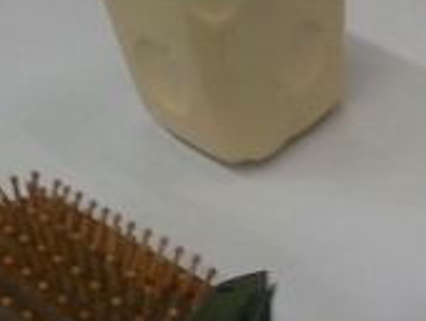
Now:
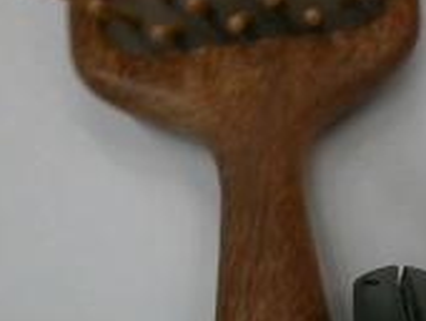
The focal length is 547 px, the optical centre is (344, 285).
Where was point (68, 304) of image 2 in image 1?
out of view
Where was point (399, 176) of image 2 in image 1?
out of view
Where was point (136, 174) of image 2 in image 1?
out of view
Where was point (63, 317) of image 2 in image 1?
out of view
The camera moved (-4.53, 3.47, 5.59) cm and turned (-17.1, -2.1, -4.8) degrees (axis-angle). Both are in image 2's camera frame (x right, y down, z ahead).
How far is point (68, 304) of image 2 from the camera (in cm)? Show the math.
Match in image 1: out of view, so can't triangulate
Depth by eye: about 11.8 cm
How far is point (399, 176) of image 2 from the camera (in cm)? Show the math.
Match in image 1: out of view, so can't triangulate
Depth by eye: about 12.7 cm
